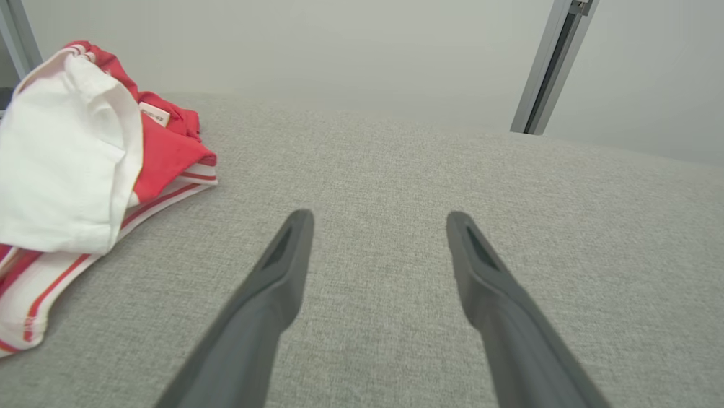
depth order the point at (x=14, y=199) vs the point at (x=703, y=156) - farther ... The point at (x=703, y=156)
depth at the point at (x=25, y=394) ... 0.154 m
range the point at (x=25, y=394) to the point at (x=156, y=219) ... 0.110 m
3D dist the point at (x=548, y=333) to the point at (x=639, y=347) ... 0.165 m
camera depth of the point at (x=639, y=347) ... 0.174 m
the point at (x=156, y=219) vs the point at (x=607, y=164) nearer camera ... The point at (x=156, y=219)
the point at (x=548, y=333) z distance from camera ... 0.064 m
